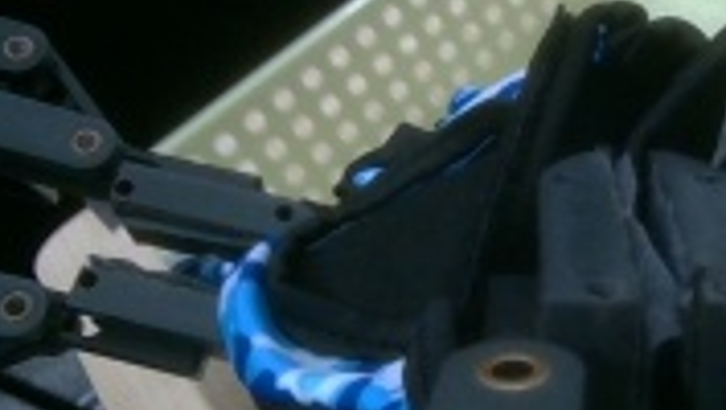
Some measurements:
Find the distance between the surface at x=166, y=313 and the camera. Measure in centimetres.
16.6 cm.
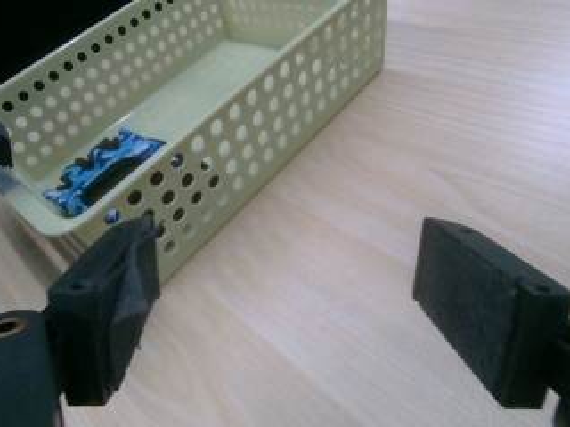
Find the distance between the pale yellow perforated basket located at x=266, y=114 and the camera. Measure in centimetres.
23.9 cm.
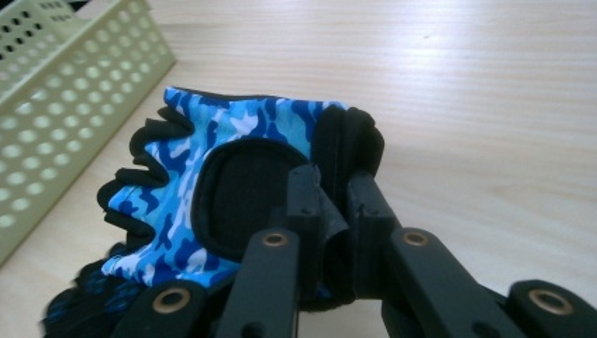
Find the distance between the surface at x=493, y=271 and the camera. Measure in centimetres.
15.3 cm.
